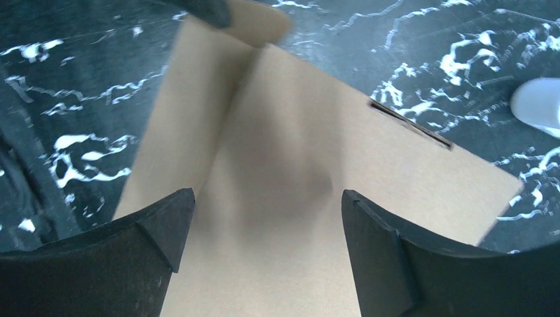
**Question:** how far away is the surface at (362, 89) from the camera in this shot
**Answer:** 8.5 in.

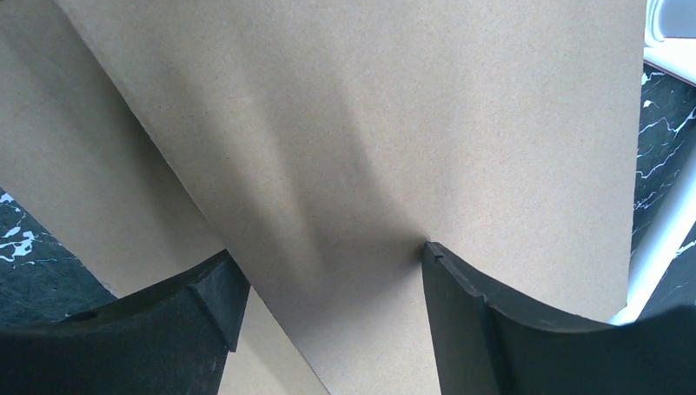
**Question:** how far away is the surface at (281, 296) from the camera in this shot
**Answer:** 5.0 in.

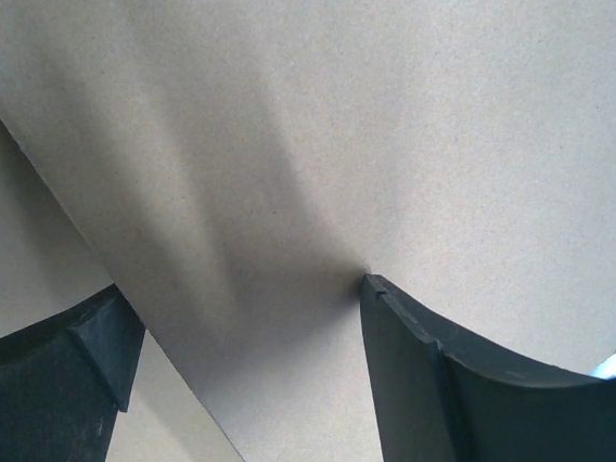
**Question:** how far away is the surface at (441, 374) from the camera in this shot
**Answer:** 3.2 in.

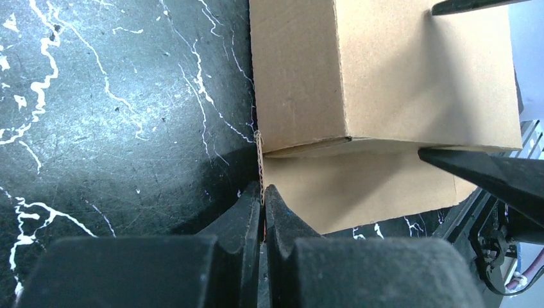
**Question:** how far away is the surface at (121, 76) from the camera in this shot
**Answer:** 4.9 in.

